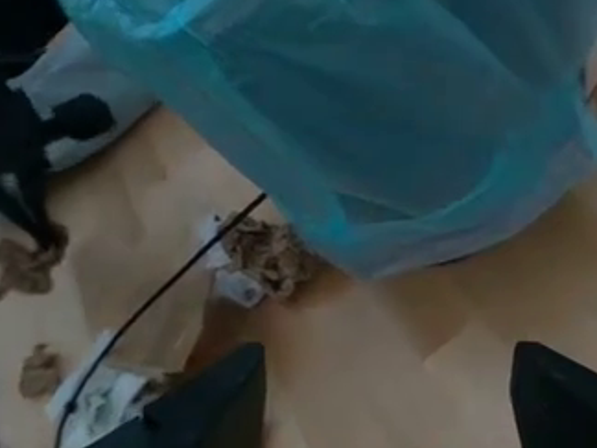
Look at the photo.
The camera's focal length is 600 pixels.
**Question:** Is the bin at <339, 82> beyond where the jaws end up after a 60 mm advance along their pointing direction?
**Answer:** Yep.

